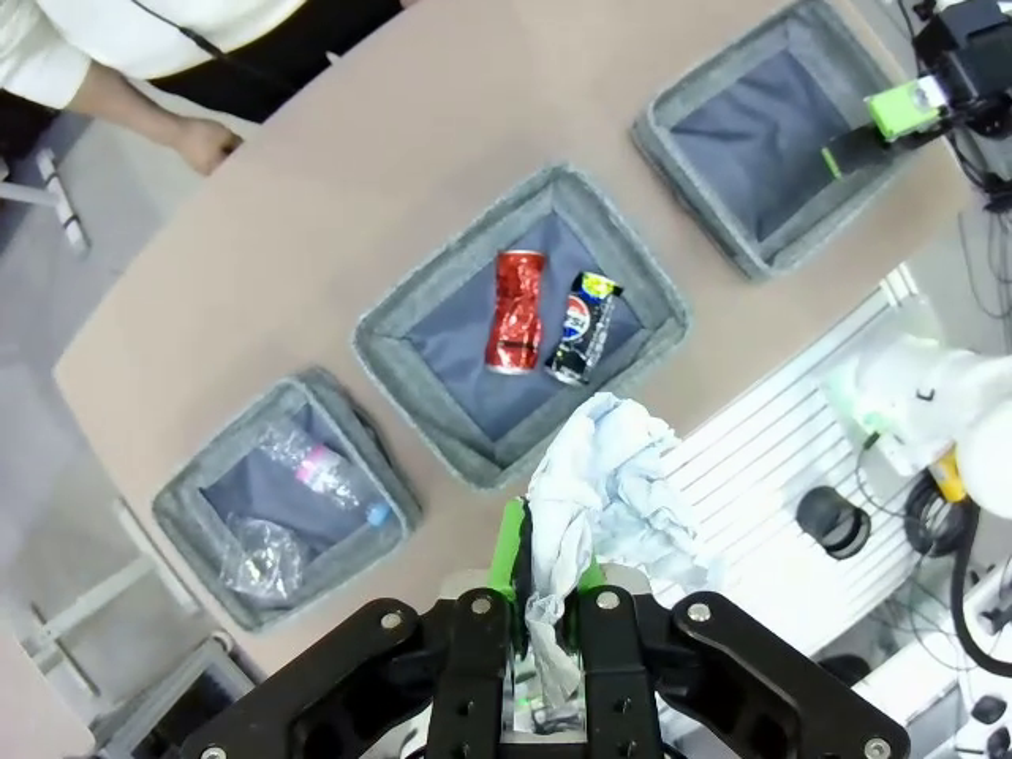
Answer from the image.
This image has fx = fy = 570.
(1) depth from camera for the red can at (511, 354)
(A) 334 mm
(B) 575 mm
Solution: B
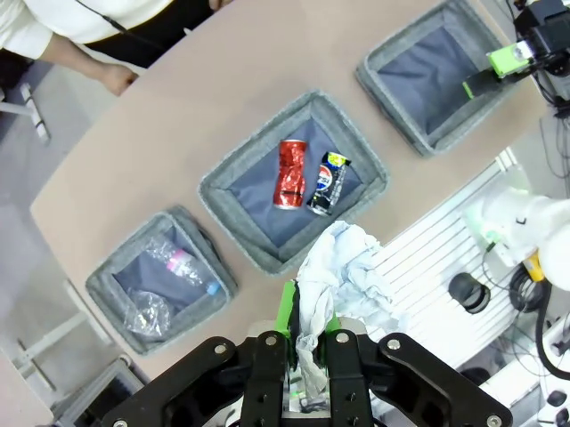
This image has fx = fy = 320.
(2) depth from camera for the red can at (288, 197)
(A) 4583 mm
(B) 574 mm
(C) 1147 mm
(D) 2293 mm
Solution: B
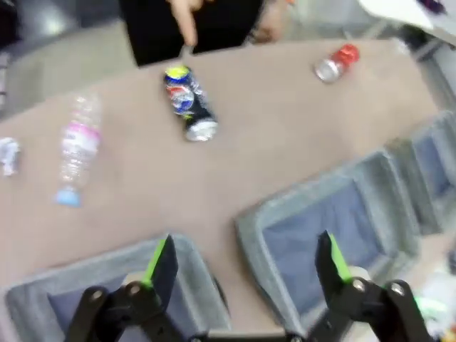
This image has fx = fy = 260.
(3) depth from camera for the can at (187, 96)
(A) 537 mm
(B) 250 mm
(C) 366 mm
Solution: C
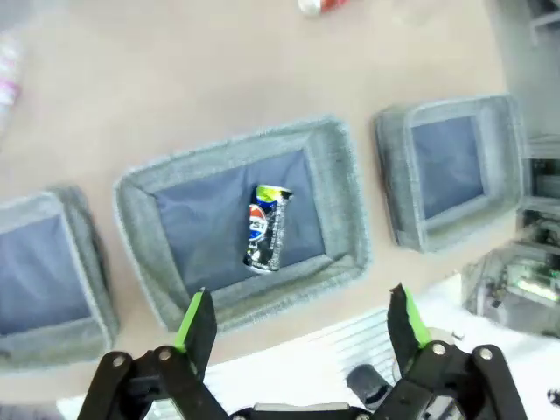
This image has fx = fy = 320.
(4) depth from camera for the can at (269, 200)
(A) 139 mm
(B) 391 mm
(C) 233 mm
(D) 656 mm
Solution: B
